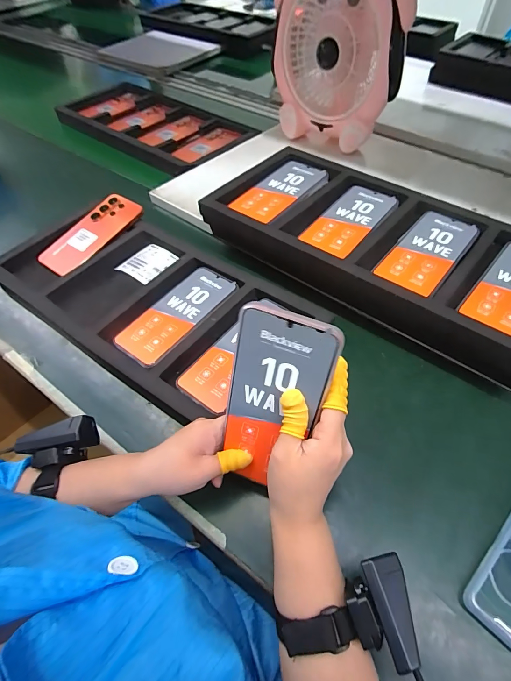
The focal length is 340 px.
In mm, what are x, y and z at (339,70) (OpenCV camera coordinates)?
(171, -513, 729)

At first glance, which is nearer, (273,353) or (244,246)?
(273,353)

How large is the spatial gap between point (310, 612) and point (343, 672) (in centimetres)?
4.1

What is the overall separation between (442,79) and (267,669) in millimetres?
1328

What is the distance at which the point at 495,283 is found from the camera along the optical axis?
0.396 meters

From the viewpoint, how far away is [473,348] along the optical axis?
0.354m

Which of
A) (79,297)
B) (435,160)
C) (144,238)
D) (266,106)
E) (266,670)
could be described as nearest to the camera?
(266,670)

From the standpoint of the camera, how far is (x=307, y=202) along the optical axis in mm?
519

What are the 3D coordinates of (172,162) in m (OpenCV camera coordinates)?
(-0.158, -0.344, 0.756)

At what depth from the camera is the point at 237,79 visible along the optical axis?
1268 mm

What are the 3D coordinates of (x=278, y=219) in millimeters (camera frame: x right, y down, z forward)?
(36, -159, 493)

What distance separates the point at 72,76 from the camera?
1.258 metres

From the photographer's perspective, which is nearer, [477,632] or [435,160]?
[477,632]

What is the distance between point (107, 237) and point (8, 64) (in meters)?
1.249

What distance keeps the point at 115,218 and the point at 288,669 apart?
642 mm

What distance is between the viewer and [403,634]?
19.7cm

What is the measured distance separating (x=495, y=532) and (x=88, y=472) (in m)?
0.400

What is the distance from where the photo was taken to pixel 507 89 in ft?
2.897

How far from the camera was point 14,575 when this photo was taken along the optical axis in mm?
183

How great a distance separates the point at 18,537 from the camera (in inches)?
8.74

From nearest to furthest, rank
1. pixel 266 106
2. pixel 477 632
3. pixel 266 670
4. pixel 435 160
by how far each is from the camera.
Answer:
pixel 477 632
pixel 266 670
pixel 435 160
pixel 266 106

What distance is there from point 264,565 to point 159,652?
12.9 centimetres

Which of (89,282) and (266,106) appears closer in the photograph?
(89,282)
